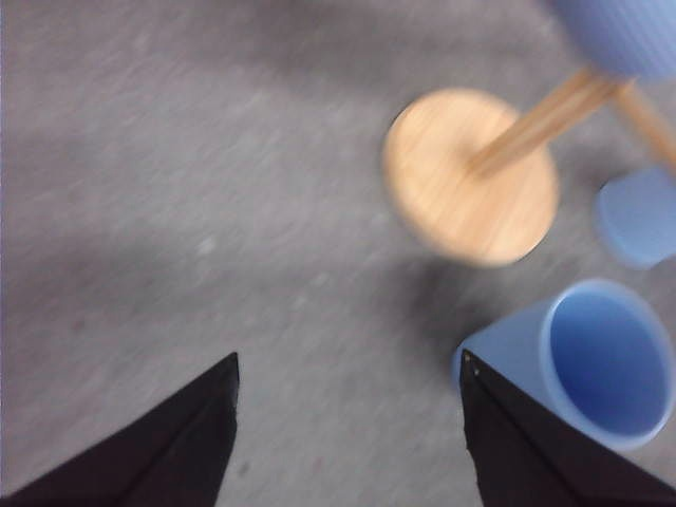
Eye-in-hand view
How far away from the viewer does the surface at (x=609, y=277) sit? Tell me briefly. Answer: Depth: 41.4 cm.
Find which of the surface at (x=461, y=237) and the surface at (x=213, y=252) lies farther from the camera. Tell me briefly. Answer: The surface at (x=461, y=237) lies farther out.
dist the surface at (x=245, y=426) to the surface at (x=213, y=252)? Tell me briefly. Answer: I get 10.9 cm.
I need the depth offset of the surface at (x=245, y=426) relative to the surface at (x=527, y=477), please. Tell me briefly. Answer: That's about 20.0 cm.
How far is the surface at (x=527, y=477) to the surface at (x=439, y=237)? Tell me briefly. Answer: Around 27.9 cm.
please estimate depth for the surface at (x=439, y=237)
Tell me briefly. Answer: 35.8 cm or so.
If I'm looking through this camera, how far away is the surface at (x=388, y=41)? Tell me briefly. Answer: Roughly 41.3 cm.
